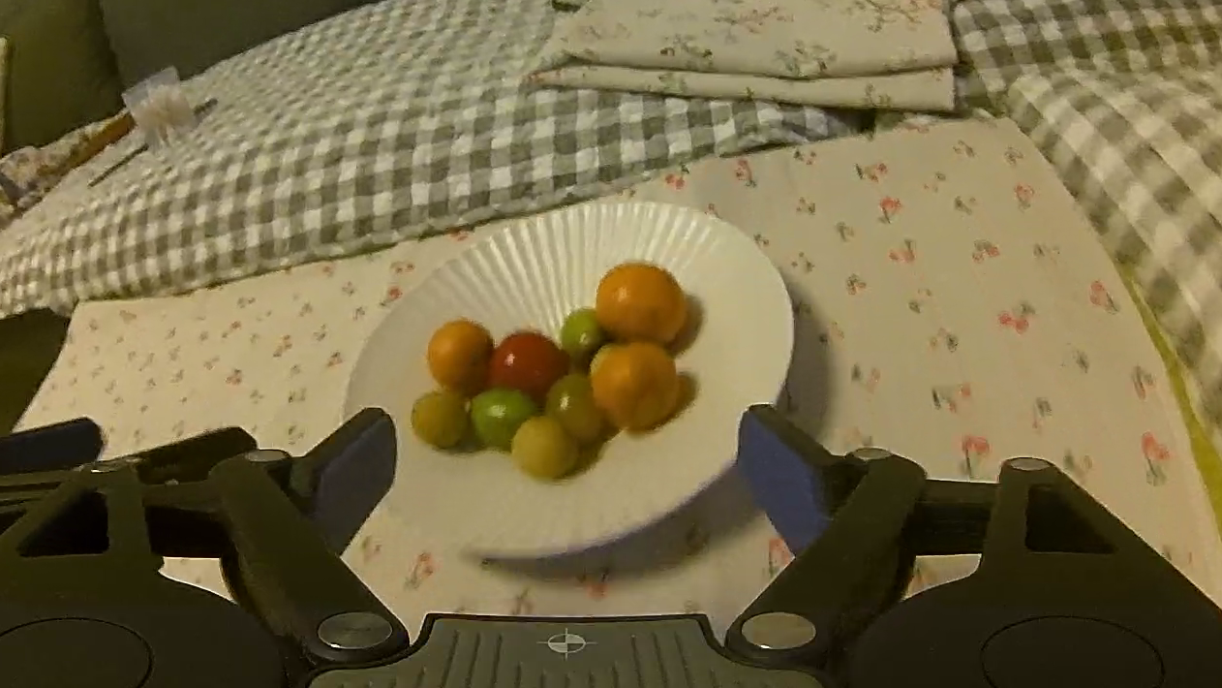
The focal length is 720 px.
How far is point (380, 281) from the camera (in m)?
0.476
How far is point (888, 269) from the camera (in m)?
0.337
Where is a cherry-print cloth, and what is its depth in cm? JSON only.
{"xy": [973, 329], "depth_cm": 28.4}
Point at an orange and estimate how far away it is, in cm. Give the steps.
Location: (640, 303)
Edges: (595, 298), (686, 307)
Size in pixels = sqrt((686 - 595)^2 + (307 - 298)^2) = 91 px
True size ≈ 4.2 cm
Depth = focal length * true size / size in pixels = 720 * 4.2 / 91 = 33.2 cm
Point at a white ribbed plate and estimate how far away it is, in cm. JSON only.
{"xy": [543, 268], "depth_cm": 39.6}
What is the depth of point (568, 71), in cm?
50.4
